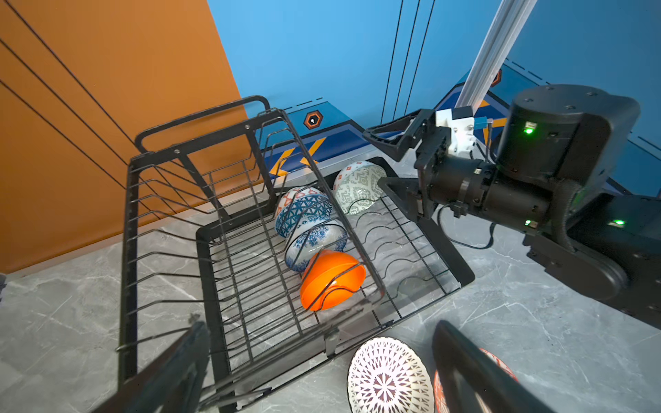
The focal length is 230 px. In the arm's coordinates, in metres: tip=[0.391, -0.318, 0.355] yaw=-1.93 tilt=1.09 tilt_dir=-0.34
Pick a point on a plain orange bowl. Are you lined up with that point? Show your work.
Plain orange bowl: at (331, 281)
Where the gripper would land if lowered straight down: (326, 370)
Error right in the picture ≈ 0.010 m
Error up in the picture ≈ 0.104 m
Picture right, in the arm's axes = (cos(yaw), sin(yaw)) = (cos(-1.93), sin(-1.93)) = (-0.352, -0.936)
Picture up, in the arm's axes = (-sin(yaw), cos(yaw)) = (0.936, -0.352)
Move = error right * picture right + error up * picture up = 0.010 * (-0.352, -0.936) + 0.104 * (0.936, -0.352) = (0.094, -0.046) m
Target = tip + move = (0.391, -0.318) + (0.094, -0.046) = (0.485, -0.364) m
Length of the move = sqrt(0.094^2 + (-0.046)^2) = 0.105 m
Lined up (within 0.02 m)? 0.105 >= 0.02, so no
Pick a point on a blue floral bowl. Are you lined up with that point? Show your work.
Blue floral bowl: at (314, 243)
Where the gripper would land if lowered straight down: (326, 370)
Error right in the picture ≈ -0.018 m
Error up in the picture ≈ 0.163 m
Picture right, in the arm's axes = (cos(yaw), sin(yaw)) = (cos(-1.93), sin(-1.93)) = (-0.352, -0.936)
Picture up, in the arm's axes = (-sin(yaw), cos(yaw)) = (0.936, -0.352)
Move = error right * picture right + error up * picture up = -0.018 * (-0.352, -0.936) + 0.163 * (0.936, -0.352) = (0.159, -0.041) m
Target = tip + move = (0.391, -0.318) + (0.159, -0.041) = (0.550, -0.359) m
Length of the move = sqrt(0.159^2 + (-0.041)^2) = 0.164 m
Lined up (within 0.02 m)? 0.164 >= 0.02, so no
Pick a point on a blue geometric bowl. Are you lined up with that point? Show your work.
Blue geometric bowl: at (303, 210)
Where the gripper would land if lowered straight down: (326, 370)
Error right in the picture ≈ -0.034 m
Error up in the picture ≈ 0.206 m
Picture right, in the arm's axes = (cos(yaw), sin(yaw)) = (cos(-1.93), sin(-1.93)) = (-0.352, -0.936)
Picture up, in the arm's axes = (-sin(yaw), cos(yaw)) = (0.936, -0.352)
Move = error right * picture right + error up * picture up = -0.034 * (-0.352, -0.936) + 0.206 * (0.936, -0.352) = (0.205, -0.041) m
Target = tip + move = (0.391, -0.318) + (0.205, -0.041) = (0.596, -0.359) m
Length of the move = sqrt(0.205^2 + (-0.041)^2) = 0.209 m
Lined up (within 0.02 m)? 0.209 >= 0.02, so no
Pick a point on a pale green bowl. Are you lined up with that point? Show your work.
Pale green bowl: at (357, 188)
Where the gripper would land if lowered straight down: (326, 370)
Error right in the picture ≈ 0.067 m
Error up in the picture ≈ 0.277 m
Picture right, in the arm's axes = (cos(yaw), sin(yaw)) = (cos(-1.93), sin(-1.93)) = (-0.352, -0.936)
Picture up, in the arm's axes = (-sin(yaw), cos(yaw)) = (0.936, -0.352)
Move = error right * picture right + error up * picture up = 0.067 * (-0.352, -0.936) + 0.277 * (0.936, -0.352) = (0.236, -0.160) m
Target = tip + move = (0.391, -0.318) + (0.236, -0.160) = (0.627, -0.478) m
Length of the move = sqrt(0.236^2 + (-0.160)^2) = 0.285 m
Lined up (within 0.02 m)? 0.285 >= 0.02, so no
